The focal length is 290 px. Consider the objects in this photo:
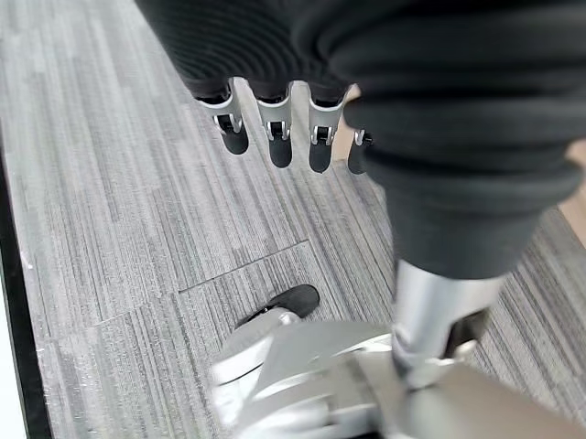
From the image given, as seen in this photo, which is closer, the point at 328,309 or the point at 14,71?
the point at 328,309

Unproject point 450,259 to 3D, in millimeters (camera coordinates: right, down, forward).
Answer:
(33, 5, 62)

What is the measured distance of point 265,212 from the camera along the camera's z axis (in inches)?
25.76

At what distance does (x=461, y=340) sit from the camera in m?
0.074

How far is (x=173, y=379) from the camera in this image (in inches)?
22.98

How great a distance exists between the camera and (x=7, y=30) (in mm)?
877

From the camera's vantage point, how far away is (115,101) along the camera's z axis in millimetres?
766

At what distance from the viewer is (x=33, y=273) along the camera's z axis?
66.8 centimetres

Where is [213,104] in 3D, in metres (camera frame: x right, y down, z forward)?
(-0.039, -0.059, 0.131)

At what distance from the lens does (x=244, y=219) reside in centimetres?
65.5

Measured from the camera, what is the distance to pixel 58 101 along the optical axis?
78.6 centimetres

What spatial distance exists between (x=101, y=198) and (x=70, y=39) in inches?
21.07

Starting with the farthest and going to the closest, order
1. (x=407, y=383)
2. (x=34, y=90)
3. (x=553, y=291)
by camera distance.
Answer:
(x=34, y=90) → (x=553, y=291) → (x=407, y=383)

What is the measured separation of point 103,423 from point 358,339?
0.683 metres

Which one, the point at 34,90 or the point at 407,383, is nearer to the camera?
the point at 407,383

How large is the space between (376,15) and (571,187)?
0.044 m

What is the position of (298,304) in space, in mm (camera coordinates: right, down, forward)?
(-2, 143, 598)

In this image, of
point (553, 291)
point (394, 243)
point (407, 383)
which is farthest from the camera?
point (553, 291)

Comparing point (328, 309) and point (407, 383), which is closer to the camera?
point (407, 383)

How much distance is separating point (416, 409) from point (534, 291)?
0.634m

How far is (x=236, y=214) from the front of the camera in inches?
25.96

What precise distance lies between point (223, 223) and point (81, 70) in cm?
63.1

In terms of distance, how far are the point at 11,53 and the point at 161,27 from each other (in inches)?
49.01
